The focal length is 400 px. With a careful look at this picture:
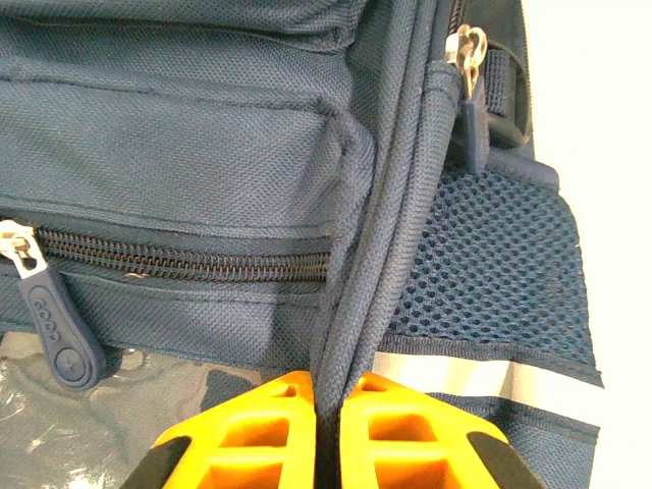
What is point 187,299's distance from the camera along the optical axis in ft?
0.304

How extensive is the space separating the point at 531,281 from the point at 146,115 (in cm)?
11.0

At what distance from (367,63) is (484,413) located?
93 millimetres

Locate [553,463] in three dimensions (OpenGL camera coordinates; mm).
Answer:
(57, -55, -97)

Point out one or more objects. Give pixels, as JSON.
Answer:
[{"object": "mesh side pocket", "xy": [489, 255]}]

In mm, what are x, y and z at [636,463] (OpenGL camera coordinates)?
(120, -84, -150)

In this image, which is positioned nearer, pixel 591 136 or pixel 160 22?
pixel 160 22

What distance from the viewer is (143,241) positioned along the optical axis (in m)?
0.095

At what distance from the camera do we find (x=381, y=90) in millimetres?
82

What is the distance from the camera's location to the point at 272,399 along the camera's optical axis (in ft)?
0.248

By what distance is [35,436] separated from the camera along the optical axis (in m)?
0.112

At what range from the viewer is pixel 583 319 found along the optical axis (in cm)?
10.7

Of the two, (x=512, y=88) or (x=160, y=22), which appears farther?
(x=512, y=88)

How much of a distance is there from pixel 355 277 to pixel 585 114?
0.638 ft

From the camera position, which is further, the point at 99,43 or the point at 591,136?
the point at 591,136

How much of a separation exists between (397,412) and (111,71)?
0.100 metres

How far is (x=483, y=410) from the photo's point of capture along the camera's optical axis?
0.340ft

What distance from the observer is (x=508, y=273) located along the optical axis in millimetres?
110
